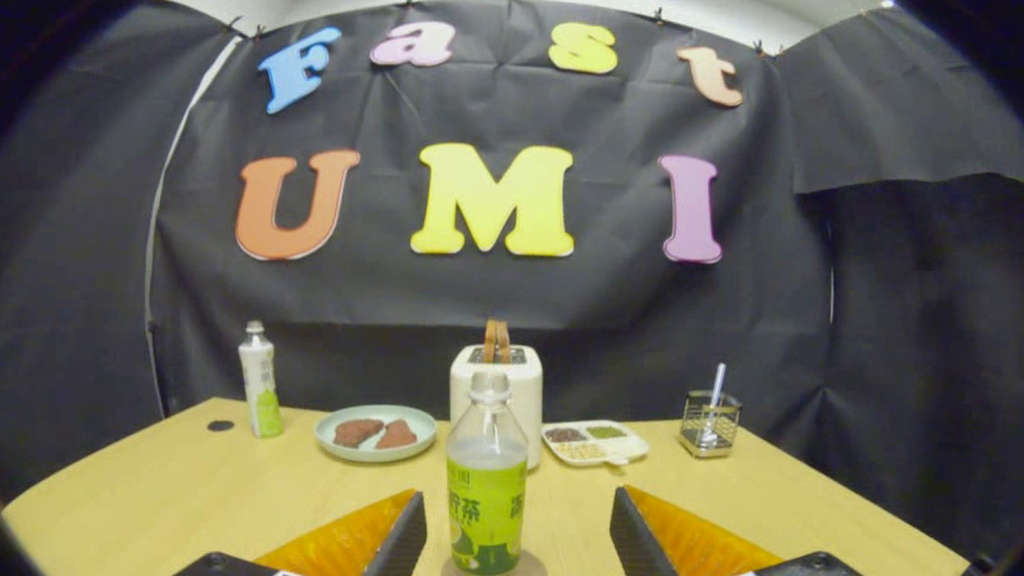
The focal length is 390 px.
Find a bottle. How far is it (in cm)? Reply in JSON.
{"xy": [486, 481], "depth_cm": 24.5}
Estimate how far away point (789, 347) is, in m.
0.825
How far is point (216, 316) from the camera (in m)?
0.647
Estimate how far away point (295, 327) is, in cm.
70.0
